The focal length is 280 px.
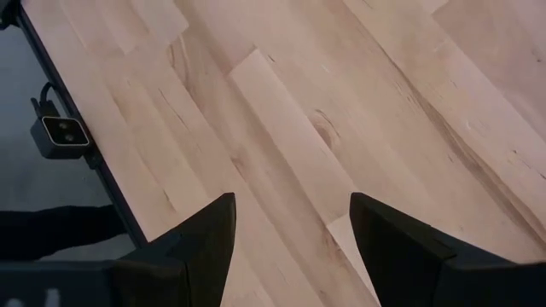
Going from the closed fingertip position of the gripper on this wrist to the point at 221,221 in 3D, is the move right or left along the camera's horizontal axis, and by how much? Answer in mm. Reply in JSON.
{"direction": "left", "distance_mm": 25}

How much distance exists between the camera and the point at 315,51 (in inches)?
10.66

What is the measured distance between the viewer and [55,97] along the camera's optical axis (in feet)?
1.23

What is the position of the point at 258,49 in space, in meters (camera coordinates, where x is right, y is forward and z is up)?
(-0.012, 0.290, 0.113)

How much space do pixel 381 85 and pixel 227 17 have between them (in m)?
0.18

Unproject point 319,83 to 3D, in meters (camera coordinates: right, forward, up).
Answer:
(0.048, 0.269, 0.071)

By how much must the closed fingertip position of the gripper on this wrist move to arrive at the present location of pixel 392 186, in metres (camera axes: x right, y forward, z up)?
(0.099, 0.139, -0.009)

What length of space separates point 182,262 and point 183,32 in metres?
0.32

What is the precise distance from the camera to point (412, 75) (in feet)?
0.80

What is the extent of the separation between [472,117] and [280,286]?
0.23 m

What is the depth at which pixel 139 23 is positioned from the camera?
13.37 inches

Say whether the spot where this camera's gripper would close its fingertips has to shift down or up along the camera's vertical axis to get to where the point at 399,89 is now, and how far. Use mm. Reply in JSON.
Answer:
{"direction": "up", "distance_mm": 78}

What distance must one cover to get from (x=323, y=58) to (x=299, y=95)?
4.2 centimetres

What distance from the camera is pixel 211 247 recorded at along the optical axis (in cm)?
7.2

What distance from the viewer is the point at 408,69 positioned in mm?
245

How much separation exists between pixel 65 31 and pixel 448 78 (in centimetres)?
47.5

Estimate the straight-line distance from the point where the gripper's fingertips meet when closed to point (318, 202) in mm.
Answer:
166

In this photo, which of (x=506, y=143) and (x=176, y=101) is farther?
(x=176, y=101)

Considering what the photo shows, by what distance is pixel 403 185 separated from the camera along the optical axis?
0.803 ft

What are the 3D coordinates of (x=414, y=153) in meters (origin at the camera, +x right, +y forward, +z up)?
(0.127, 0.242, 0.003)

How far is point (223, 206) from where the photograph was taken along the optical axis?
0.293ft

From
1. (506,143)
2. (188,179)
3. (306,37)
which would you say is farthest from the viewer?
(188,179)

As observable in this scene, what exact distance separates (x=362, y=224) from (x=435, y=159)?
18.2 cm

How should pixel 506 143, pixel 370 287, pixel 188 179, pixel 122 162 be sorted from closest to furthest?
pixel 506 143, pixel 370 287, pixel 188 179, pixel 122 162

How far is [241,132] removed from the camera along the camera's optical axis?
0.29 m

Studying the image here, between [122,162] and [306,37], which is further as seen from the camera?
[122,162]

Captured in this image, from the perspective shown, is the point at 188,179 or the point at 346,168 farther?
the point at 188,179
